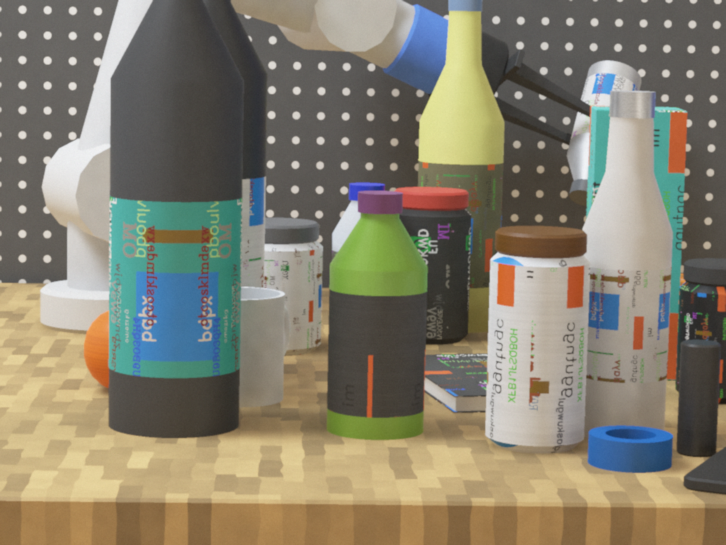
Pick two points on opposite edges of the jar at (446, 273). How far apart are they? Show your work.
True span ≈ 13.4 cm
Edge pixels: (430, 187), (460, 340)
Span in the image = √((460 - 430)² + (340 - 187)²) = 156 px
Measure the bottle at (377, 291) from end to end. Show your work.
True span ≈ 16.3 cm
Edge pixels: (375, 439), (380, 191)
Span in the image = √((380 - 375)² + (439 - 191)²) = 248 px
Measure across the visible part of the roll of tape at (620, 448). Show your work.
True span ≈ 5.2 cm
Edge pixels: (588, 447), (672, 450)
Span in the image = √((672 - 588)² + (450 - 447)²) = 84 px
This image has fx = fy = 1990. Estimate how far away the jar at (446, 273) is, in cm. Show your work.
Depth = focal length × true span / span in the image = 1990 × 13.4 / 156 = 170.9 cm
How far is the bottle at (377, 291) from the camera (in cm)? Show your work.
Depth = focal length × true span / span in the image = 1990 × 16.3 / 248 = 130.8 cm
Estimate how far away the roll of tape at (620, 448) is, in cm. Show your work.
Depth = focal length × true span / span in the image = 1990 × 5.2 / 84 = 123.2 cm
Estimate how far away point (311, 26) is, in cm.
186.0
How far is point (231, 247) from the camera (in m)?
1.307
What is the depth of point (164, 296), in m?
1.288
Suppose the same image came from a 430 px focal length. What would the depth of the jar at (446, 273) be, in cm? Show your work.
Depth = focal length × true span / span in the image = 430 × 13.4 / 156 = 36.9 cm
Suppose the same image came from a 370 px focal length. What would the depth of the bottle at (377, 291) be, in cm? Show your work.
Depth = focal length × true span / span in the image = 370 × 16.3 / 248 = 24.3 cm
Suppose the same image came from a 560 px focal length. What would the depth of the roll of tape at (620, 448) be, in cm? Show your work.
Depth = focal length × true span / span in the image = 560 × 5.2 / 84 = 34.7 cm
